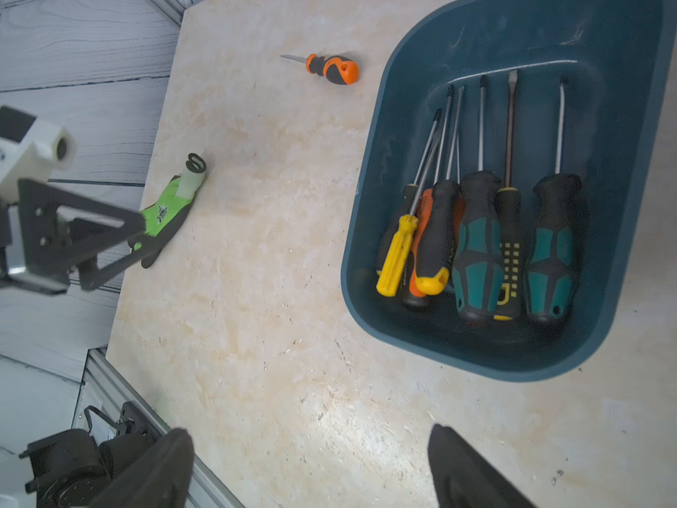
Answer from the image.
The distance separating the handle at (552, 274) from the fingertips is nineteen centimetres.
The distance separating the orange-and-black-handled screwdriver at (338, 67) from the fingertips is thirty-five centimetres.
